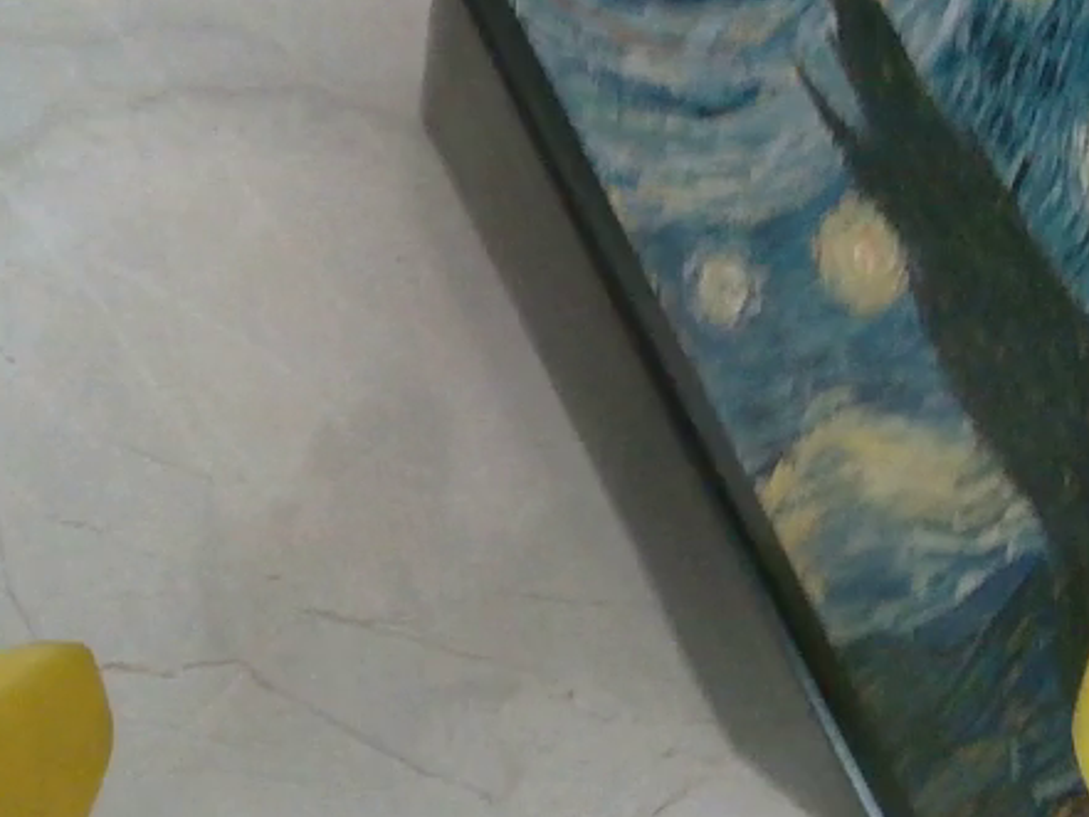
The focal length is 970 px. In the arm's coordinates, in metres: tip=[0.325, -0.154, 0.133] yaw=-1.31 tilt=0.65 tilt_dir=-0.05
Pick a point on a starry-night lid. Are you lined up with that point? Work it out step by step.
Starry-night lid: pixel (947, 62)
Spot straight below the gripper: (463, 581)
Gap right in the image ≈ 0.061 m
Gap up in the image ≈ 0.081 m
Image right, in the arm's axes = (cos(yaw), sin(yaw)) = (cos(-1.31), sin(-1.31)) = (0.258, -0.966)
Image up, in the arm's axes = (-sin(yaw), cos(yaw)) = (0.966, 0.258)
Move = gap right × image right + gap up × image up = 0.061 × (0.258, -0.966) + 0.081 × (0.966, 0.258) = (0.094, -0.038) m
Goal = tip + move = (0.325, -0.154) + (0.094, -0.038) = (0.419, -0.192) m
Distance to move = √(0.094² + (-0.038)²) = 0.101 m
Lined up (within 0.02 m)? 0.101 ≥ 0.02, so no
